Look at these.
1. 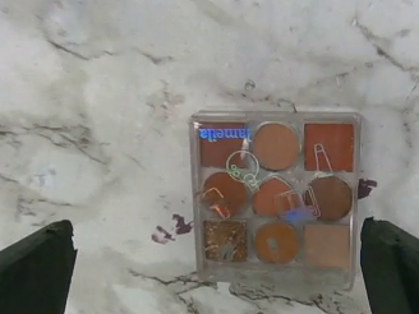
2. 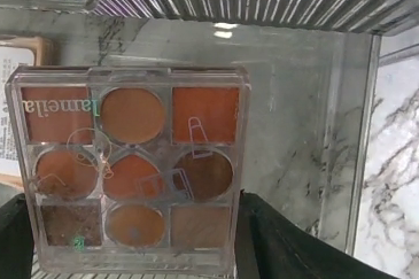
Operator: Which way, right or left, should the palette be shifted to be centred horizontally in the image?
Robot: right
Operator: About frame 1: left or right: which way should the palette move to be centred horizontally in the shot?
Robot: left
